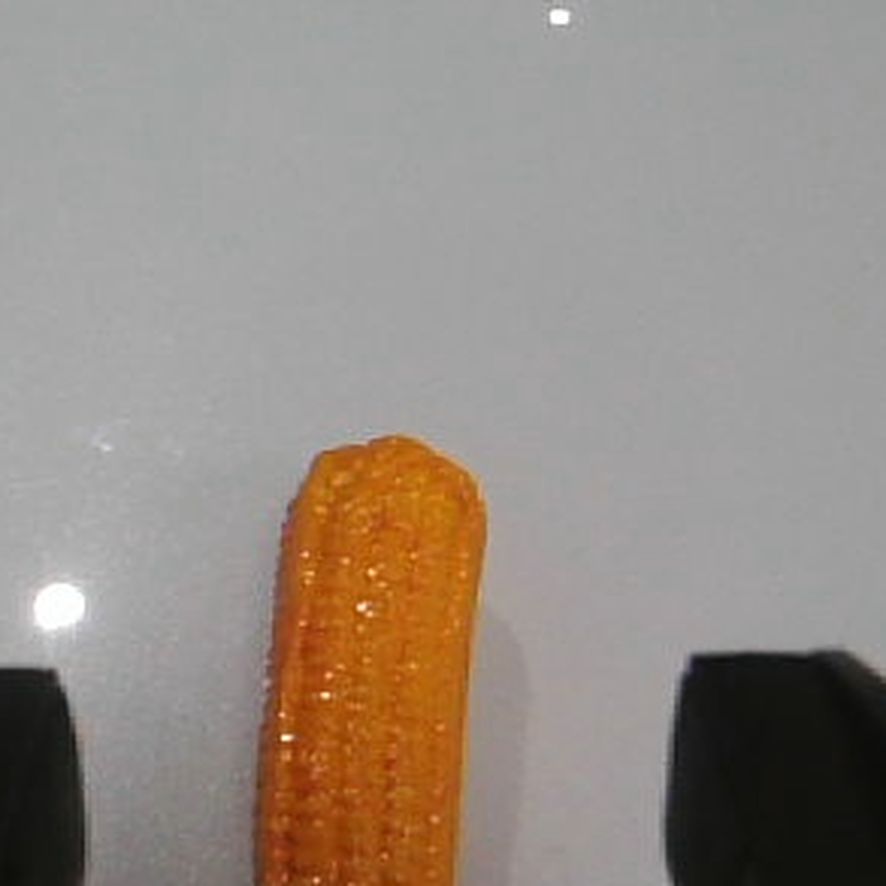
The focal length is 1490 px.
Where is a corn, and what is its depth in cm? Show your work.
Pixel: (358, 811)
Endpoints: (262, 762), (461, 779)
Apparent size = √((461 − 262)² + (779 − 762)²) = 200 px
Actual size ≈ 3.9 cm
Depth = focal length × actual size / apparent size = 1490 × 3.9 / 200 = 29.1 cm
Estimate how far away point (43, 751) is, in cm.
10.1
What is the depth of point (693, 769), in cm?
10.6
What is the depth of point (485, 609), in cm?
35.3
